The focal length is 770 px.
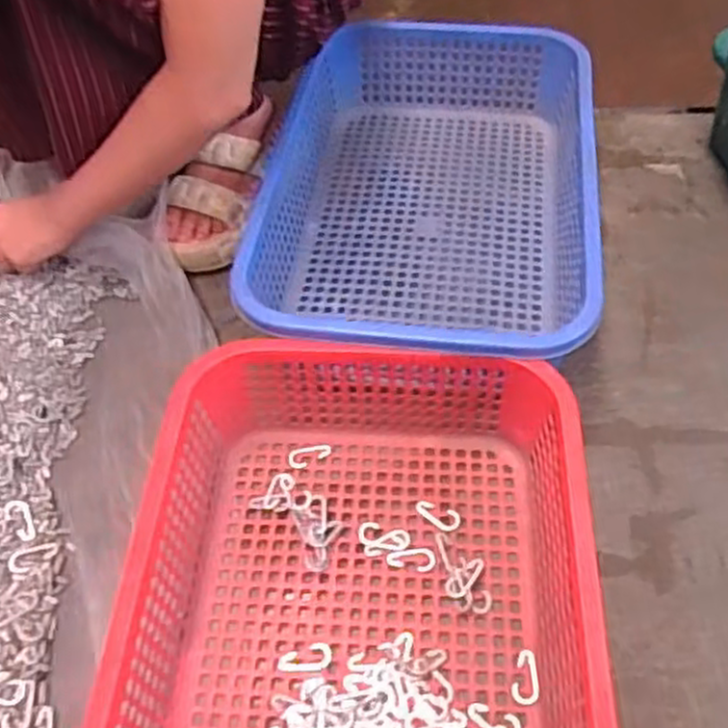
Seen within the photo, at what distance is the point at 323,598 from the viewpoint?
58.5 cm

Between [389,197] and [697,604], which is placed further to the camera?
[389,197]

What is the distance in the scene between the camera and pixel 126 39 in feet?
1.944

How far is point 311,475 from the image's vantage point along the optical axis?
25.55 inches

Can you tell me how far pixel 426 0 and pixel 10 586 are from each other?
1.209m

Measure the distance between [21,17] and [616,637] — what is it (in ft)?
2.056

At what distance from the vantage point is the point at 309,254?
2.584ft

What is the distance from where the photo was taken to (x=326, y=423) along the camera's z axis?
0.672m

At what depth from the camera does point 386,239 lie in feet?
2.626

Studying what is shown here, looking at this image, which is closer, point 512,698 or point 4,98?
point 512,698

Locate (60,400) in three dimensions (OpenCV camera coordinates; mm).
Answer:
(-278, 33, 704)

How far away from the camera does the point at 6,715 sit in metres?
0.537

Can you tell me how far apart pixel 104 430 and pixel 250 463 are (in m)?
0.132

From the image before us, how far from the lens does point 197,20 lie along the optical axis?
0.570m

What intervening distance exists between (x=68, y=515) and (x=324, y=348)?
0.251 meters

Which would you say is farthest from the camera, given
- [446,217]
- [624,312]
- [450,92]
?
[450,92]

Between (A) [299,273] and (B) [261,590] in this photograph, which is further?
(A) [299,273]

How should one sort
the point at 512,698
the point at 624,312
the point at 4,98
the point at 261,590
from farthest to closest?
the point at 624,312 → the point at 4,98 → the point at 261,590 → the point at 512,698

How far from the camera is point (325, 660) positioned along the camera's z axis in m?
0.557

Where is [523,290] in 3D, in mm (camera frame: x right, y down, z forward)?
(155, -72, 749)

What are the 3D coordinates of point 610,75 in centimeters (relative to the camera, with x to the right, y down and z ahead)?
(38.9, -45.6, 121.9)

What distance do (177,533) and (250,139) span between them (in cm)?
42.1

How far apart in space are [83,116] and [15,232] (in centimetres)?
14.7
